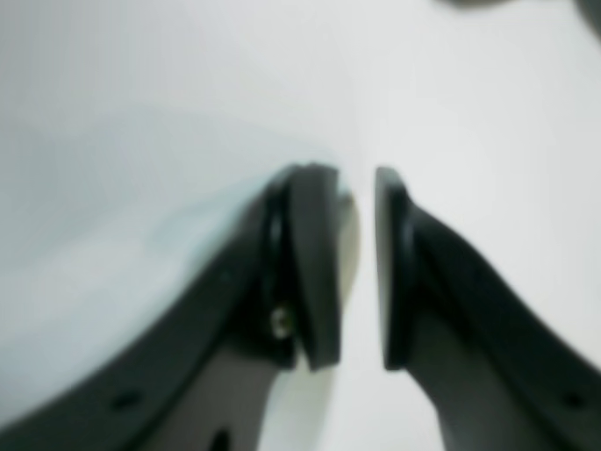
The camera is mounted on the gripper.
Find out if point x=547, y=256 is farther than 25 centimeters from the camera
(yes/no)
No.
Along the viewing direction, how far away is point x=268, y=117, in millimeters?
About 115 millimeters.
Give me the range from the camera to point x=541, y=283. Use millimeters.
About 158 millimeters.
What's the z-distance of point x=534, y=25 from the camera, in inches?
About 5.1 inches.
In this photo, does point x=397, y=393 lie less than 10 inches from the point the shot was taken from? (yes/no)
Yes.
